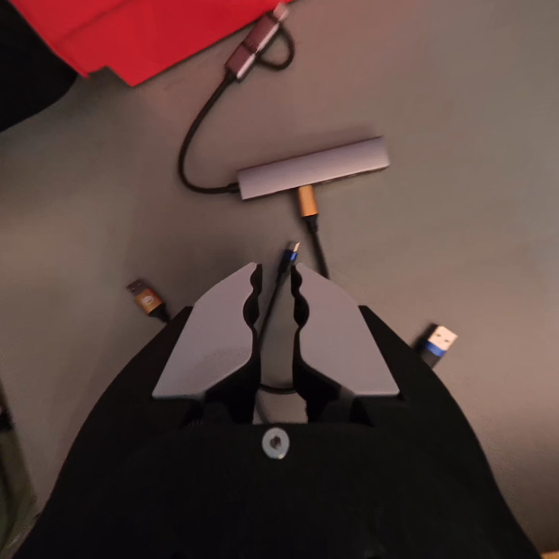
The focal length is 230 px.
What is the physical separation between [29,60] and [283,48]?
0.694ft

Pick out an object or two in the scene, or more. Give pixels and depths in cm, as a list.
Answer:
- blue-collared usb-c plug (291,255): 17.0 cm

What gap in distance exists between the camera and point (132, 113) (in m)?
0.199

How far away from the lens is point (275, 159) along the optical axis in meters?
0.180

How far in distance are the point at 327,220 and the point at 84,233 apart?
20.8 cm

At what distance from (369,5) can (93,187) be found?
0.848 ft

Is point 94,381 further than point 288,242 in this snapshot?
Yes

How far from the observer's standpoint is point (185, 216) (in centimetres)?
19.1

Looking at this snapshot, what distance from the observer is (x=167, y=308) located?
19.2cm

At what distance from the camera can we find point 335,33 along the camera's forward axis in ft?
0.572

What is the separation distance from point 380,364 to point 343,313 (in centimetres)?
2.4

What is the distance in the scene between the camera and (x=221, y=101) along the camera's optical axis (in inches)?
7.37

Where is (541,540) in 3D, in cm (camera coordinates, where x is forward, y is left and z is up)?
(15.0, -16.7, -16.7)

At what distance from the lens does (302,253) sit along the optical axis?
0.579ft

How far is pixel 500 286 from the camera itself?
0.156 metres

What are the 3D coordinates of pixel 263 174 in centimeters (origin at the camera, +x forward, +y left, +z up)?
(16.6, 1.1, 7.4)

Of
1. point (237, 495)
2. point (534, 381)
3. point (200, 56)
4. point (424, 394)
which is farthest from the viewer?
point (200, 56)

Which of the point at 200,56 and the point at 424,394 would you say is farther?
the point at 200,56
